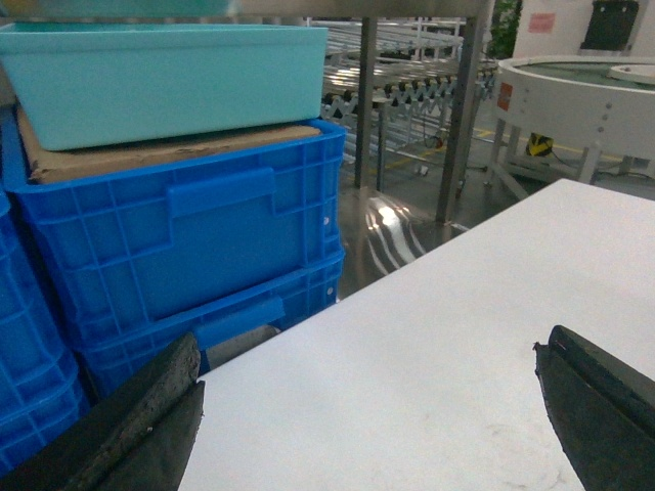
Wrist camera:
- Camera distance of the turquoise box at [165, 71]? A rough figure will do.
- 40 centimetres
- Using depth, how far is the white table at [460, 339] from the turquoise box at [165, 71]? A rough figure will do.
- 42 centimetres
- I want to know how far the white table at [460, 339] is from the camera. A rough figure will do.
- 47 centimetres
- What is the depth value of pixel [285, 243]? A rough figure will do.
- 48 centimetres
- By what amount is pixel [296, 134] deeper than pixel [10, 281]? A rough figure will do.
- 18 centimetres
